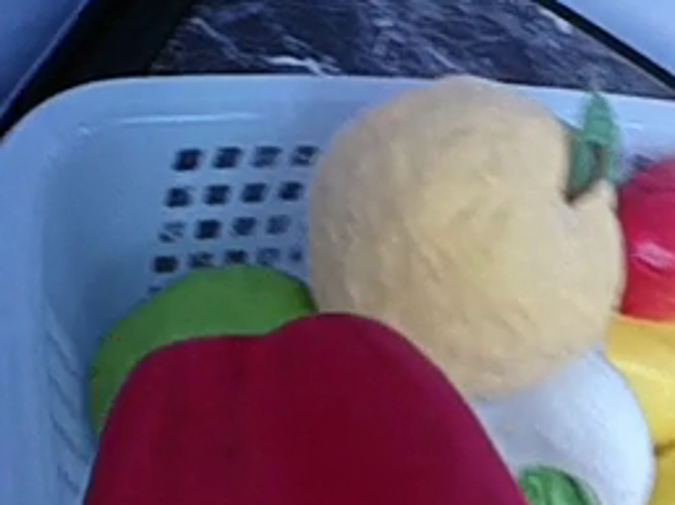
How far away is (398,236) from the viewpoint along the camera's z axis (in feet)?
0.60

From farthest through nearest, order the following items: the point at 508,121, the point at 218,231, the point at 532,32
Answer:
the point at 532,32
the point at 218,231
the point at 508,121

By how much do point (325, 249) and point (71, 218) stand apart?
0.06 m

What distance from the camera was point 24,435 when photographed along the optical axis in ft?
0.54

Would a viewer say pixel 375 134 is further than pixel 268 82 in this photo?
No

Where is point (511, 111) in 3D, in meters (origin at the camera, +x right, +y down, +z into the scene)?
(0.037, -0.031, 0.190)

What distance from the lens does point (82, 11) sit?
0.40 m

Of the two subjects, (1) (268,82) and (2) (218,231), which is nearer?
(1) (268,82)

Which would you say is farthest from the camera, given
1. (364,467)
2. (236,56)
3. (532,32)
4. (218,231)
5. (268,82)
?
(532,32)

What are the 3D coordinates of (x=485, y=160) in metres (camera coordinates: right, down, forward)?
(0.030, -0.019, 0.182)

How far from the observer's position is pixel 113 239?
0.761ft

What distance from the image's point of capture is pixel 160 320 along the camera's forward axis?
229mm

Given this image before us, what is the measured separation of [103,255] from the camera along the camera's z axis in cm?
23.2

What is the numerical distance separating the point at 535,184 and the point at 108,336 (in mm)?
123

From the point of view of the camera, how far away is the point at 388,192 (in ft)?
0.60

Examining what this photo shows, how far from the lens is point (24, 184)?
190mm

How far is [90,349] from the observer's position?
0.24 m

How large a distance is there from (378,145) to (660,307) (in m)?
0.11

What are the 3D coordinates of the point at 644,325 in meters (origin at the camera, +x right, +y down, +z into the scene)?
(0.100, 0.022, 0.279)

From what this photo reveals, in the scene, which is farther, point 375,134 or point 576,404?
point 576,404

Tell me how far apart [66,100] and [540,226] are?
111mm

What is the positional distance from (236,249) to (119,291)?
0.117ft

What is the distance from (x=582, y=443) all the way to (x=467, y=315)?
6.8cm
